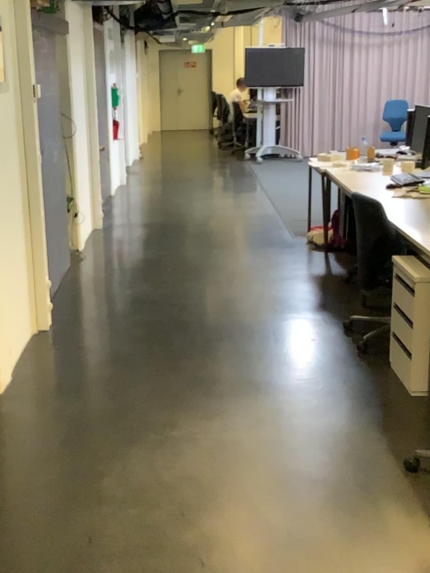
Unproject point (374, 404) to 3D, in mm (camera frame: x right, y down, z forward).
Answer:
(764, 569, 3933)

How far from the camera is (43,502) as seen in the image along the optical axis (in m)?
3.05

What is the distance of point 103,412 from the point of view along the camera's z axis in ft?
12.6

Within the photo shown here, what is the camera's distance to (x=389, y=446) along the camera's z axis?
350cm

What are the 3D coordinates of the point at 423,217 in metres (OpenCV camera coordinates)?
(1.15, -0.39, 4.51)

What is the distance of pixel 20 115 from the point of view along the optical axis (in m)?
4.62

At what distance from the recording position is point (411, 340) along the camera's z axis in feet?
12.8

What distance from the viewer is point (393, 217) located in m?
4.37

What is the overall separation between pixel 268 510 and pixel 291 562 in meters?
0.33

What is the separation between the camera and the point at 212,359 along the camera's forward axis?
450 cm

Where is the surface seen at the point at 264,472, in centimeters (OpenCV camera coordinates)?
(20, 75, 327)

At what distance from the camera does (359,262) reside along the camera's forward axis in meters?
5.01

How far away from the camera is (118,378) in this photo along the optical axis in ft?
13.9
